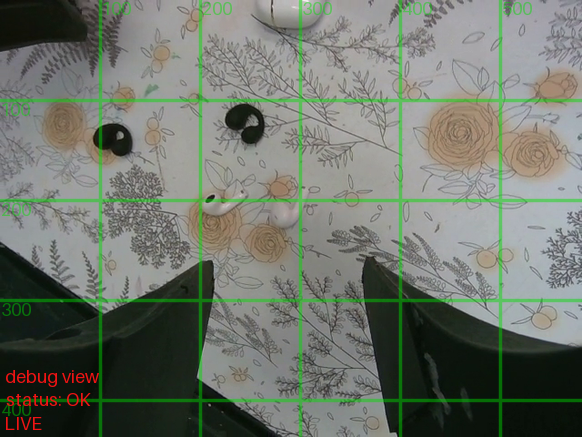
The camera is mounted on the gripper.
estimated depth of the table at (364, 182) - 23.0 cm
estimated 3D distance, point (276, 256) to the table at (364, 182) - 7.7 cm
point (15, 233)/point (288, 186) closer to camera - Point (288, 186)
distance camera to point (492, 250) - 21.5 cm
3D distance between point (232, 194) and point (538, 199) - 19.2 cm
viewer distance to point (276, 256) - 24.4 cm
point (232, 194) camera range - 24.9 cm
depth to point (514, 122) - 21.0 cm
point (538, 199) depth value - 20.9 cm
